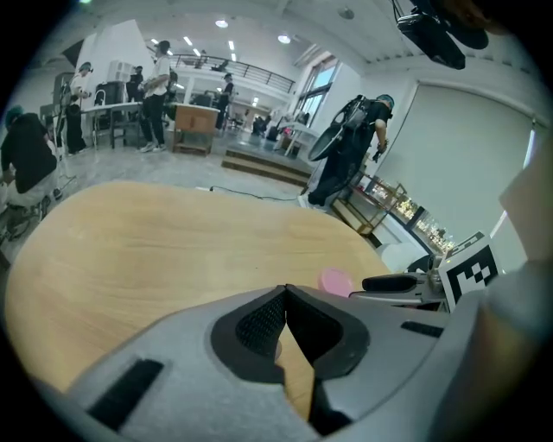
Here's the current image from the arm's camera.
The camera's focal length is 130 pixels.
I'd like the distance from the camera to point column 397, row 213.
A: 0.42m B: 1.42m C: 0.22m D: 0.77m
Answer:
B
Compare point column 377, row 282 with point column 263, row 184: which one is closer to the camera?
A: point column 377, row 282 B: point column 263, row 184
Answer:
A
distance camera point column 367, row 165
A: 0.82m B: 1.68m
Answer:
B
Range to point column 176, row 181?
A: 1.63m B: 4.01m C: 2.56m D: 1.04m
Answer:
D
